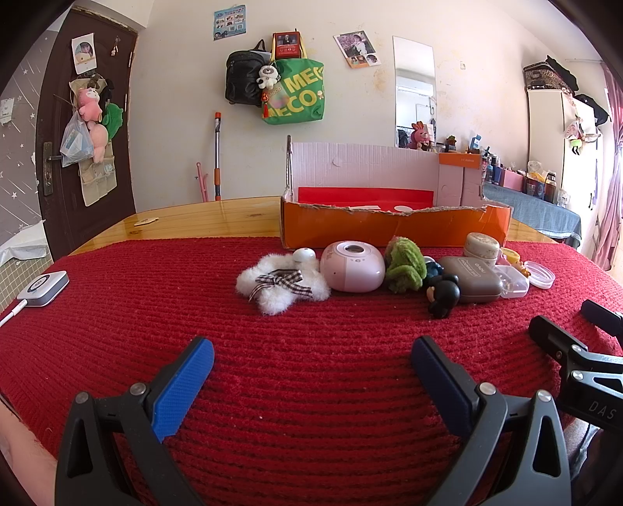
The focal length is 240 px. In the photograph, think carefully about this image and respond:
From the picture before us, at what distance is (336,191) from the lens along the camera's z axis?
39.0 centimetres

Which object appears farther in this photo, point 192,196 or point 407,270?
point 192,196

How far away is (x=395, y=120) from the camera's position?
3.832 ft

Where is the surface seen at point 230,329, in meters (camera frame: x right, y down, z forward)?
(-0.046, 0.034, 0.127)

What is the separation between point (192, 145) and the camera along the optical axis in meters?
1.164

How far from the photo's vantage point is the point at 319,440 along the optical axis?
0.072 metres

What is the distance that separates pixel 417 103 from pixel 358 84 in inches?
15.41

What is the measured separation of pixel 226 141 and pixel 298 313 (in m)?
1.382

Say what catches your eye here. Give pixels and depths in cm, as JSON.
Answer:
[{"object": "white fluffy bow", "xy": [279, 290], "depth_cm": 14.2}, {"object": "green plush", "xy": [405, 265], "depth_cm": 14.8}, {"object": "wooden table", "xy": [214, 218], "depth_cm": 36.2}, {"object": "black figurine", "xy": [442, 298], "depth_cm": 12.7}, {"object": "open orange cardboard box", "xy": [393, 230], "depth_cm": 20.9}, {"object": "red mat", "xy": [156, 311], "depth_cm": 13.9}]

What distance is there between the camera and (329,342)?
0.391 feet

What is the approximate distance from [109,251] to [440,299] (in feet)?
1.251

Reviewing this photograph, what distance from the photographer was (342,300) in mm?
153

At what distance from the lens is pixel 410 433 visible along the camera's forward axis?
0.231 feet

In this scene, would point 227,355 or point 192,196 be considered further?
point 192,196

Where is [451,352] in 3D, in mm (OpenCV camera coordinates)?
(74, 43, 105)

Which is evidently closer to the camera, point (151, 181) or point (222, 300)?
point (222, 300)

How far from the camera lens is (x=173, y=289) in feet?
0.545

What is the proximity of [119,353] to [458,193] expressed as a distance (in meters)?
0.457
